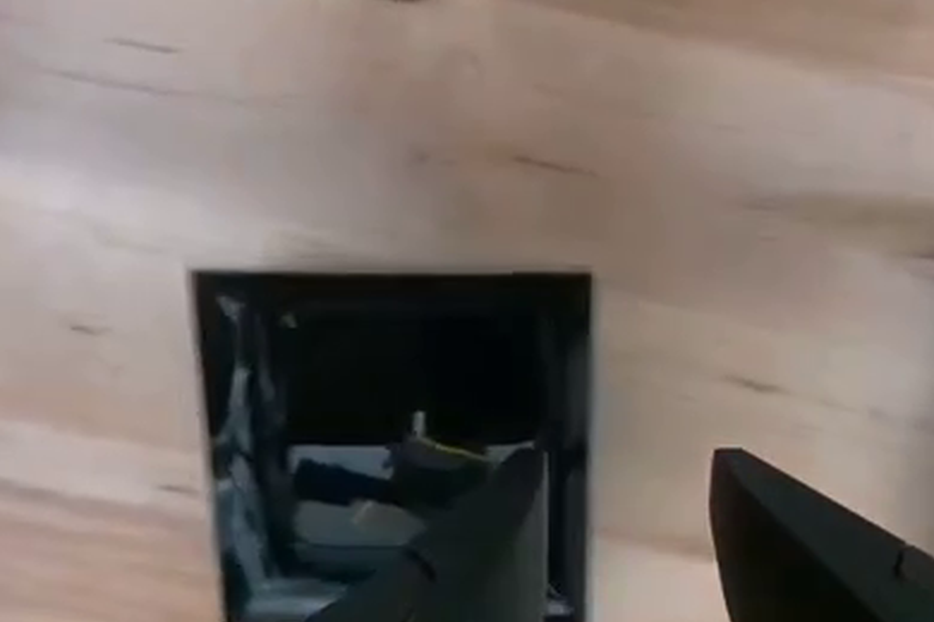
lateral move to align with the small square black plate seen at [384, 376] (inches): 1.7 to the left
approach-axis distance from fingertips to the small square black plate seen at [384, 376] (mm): 33
